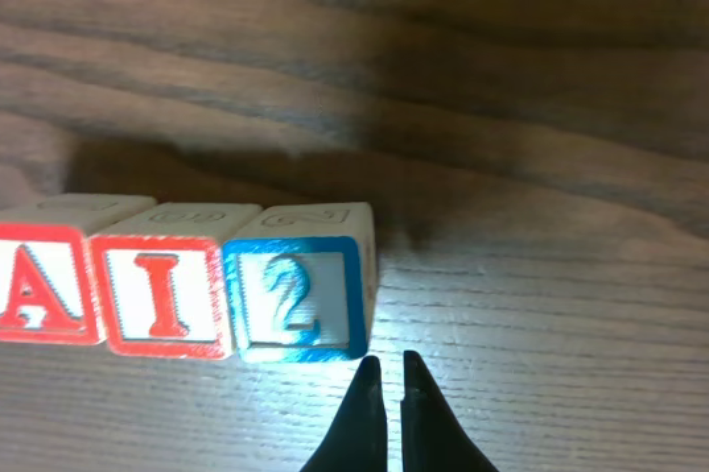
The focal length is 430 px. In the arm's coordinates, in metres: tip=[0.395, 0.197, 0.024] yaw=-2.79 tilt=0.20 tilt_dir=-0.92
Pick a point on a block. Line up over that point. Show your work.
Block: pixel (24, 243)
Where the gripper would land: (386, 326)
Offset right in the image ≈ -0.078 m
Offset up in the image ≈ 0.033 m
Image right, in the arm's axes = (cos(yaw), sin(yaw)) = (cos(-2.79), sin(-2.79)) = (-0.939, -0.344)
Image up, in the arm's axes = (-sin(yaw), cos(yaw)) = (0.344, -0.939)
Move = offset right × image right + offset up × image up = -0.078 × (-0.939, -0.344) + 0.033 × (0.344, -0.939) = (0.085, -0.004) m
New position = tip + move = (0.395, 0.197) + (0.085, -0.004) = (0.480, 0.193) m
Length of the move = √(0.085² + (-0.004)²) = 0.085 m
Lined up already (within 0.02 m)? 0.085 ≥ 0.02, so no
